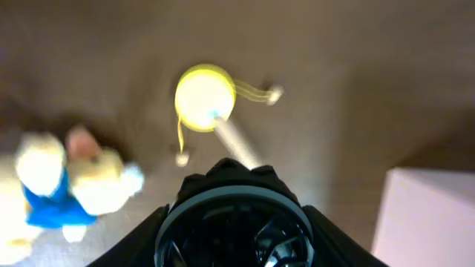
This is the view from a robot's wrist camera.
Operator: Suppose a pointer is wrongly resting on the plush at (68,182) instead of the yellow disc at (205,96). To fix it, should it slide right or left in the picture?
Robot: Right.
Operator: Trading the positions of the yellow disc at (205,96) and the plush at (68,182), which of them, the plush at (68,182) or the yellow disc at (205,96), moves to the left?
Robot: The yellow disc.
